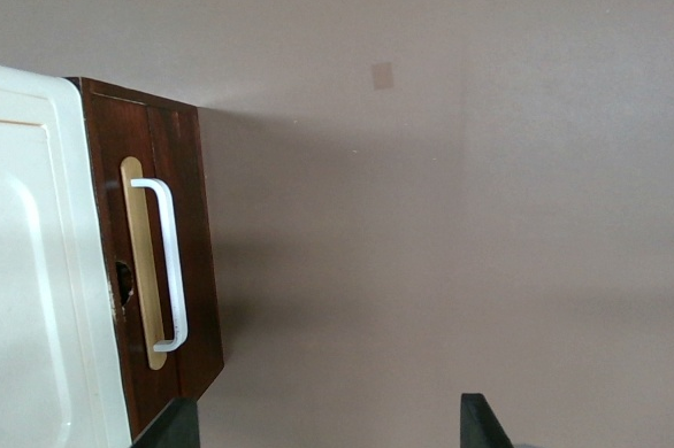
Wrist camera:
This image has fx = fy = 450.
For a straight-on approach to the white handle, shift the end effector seventeen centimetres to the left and six centimetres up.
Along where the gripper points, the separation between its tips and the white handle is twenty-six centimetres.
